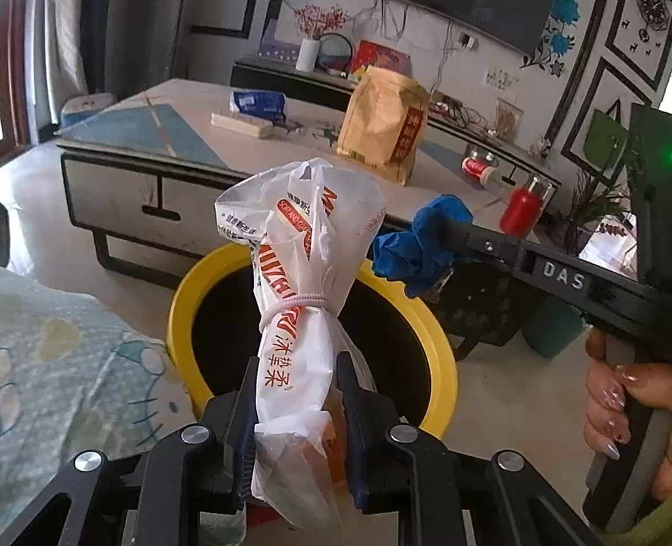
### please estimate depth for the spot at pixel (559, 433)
Approx. 97.6 cm.

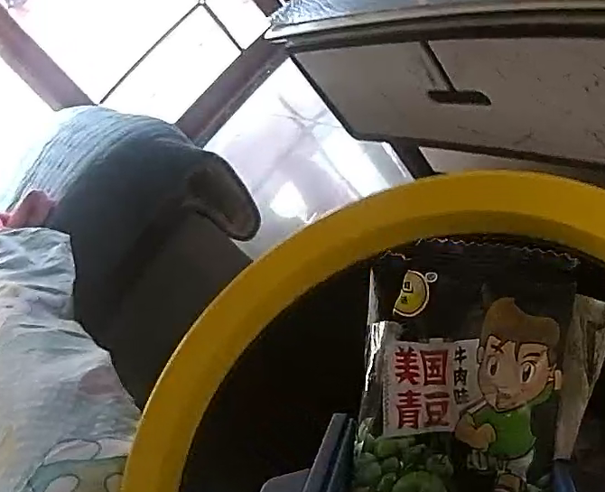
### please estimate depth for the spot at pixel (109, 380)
Approx. 30.8 cm.

